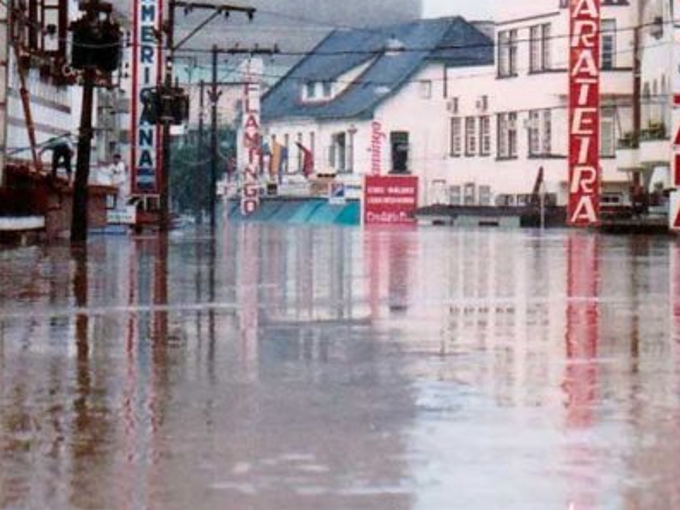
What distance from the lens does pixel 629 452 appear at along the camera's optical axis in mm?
7748

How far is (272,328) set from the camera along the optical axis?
47.2 feet

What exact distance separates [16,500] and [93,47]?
41.5m

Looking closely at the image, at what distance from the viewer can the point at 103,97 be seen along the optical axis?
7708cm

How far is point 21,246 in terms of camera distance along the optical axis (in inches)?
1615

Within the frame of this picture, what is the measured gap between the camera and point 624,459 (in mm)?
7567

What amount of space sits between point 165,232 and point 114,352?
42069 millimetres

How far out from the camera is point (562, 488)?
6874 mm

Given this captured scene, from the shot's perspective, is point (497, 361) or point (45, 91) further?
point (45, 91)

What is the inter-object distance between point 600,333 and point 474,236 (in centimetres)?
4049

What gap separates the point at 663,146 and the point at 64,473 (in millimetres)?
70651

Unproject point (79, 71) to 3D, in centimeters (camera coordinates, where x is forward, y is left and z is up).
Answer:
(5415, 601, 427)

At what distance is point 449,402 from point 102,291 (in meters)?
10.5

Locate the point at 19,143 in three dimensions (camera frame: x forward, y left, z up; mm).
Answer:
(57892, 7881, 2772)

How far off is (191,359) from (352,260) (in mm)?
19378

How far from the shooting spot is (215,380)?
34.7 ft

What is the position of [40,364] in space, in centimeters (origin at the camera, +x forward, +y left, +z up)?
(1137, 144, -53)

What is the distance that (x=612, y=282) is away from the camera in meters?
22.7

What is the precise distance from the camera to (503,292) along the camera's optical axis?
65.7 feet
